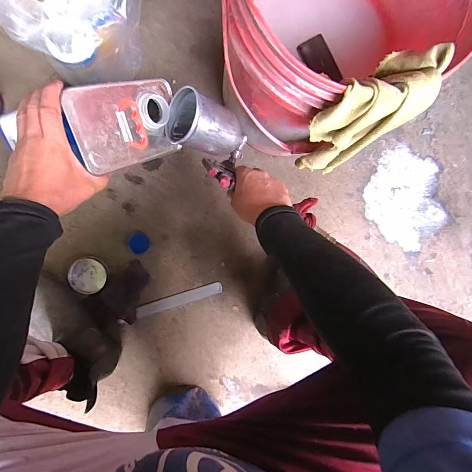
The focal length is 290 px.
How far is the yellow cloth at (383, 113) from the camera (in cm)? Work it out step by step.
Endpoints: (296, 160), (454, 49)
Physical span ~ 26.5 cm
Span in the image = sqrt((454 - 296)**2 + (160 - 49)**2) = 193 px
Depth = focal length * physical span / span in the image = 290 * 26.5 / 193 = 39.8 cm
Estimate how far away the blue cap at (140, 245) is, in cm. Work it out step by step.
Endpoints: (127, 243), (150, 243)
Physical span ~ 5.0 cm
Span in the image = 150 - 127 = 23 px
Depth = focal length * physical span / span in the image = 290 * 5.0 / 23 = 63.0 cm
